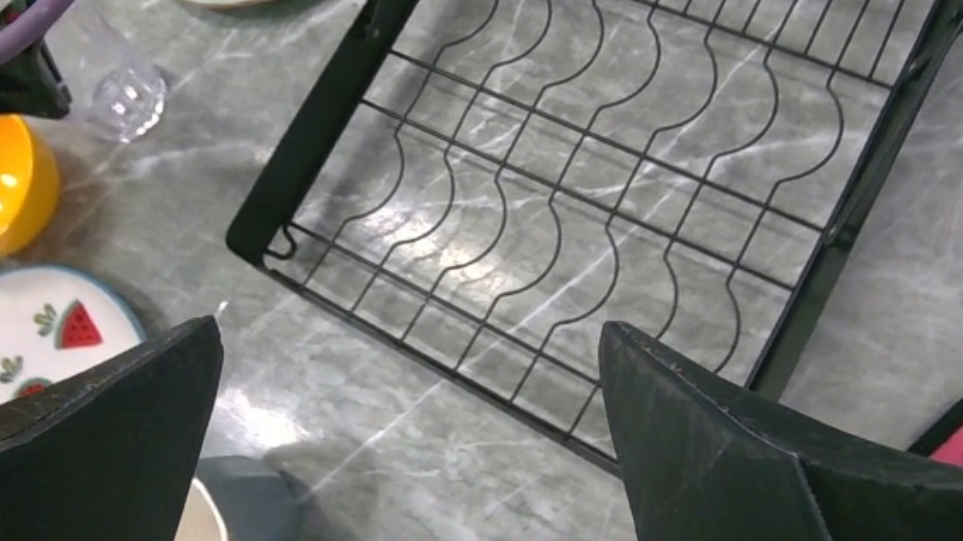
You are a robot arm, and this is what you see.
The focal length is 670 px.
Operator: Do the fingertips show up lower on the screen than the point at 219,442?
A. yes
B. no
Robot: B
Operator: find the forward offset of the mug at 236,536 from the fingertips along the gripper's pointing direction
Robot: 13 millimeters.
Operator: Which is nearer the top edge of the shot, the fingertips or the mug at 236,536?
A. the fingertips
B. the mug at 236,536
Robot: A
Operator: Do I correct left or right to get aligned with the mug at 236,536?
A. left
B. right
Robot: A
